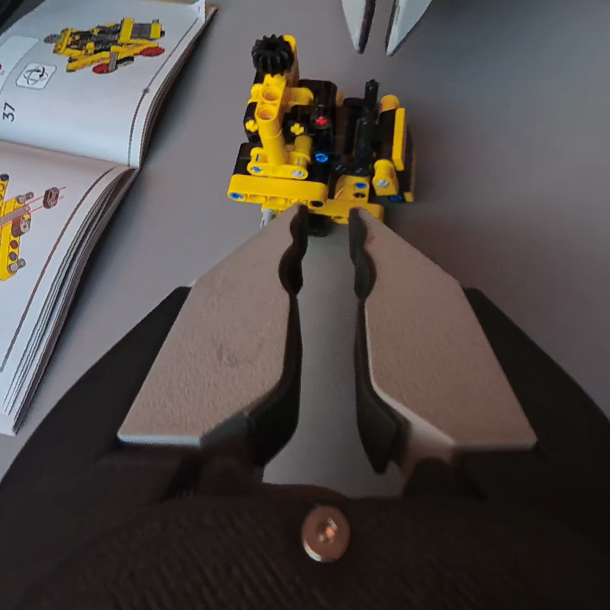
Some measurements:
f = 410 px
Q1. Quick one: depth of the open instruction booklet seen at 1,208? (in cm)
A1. 17.7

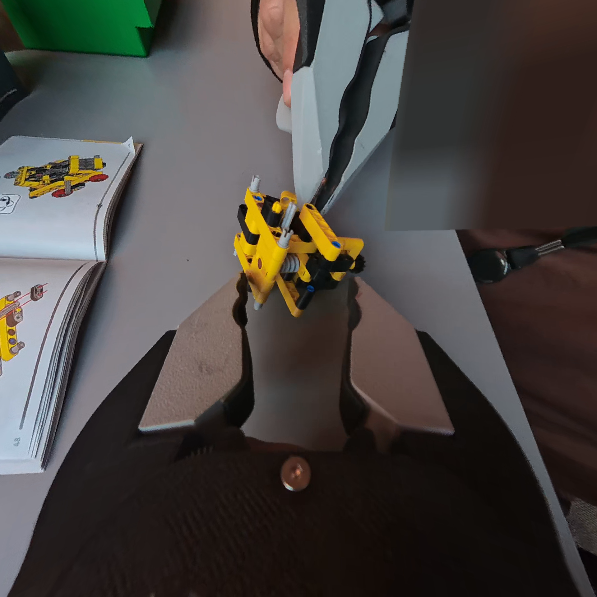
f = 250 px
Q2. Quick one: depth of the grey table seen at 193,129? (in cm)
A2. 23.1

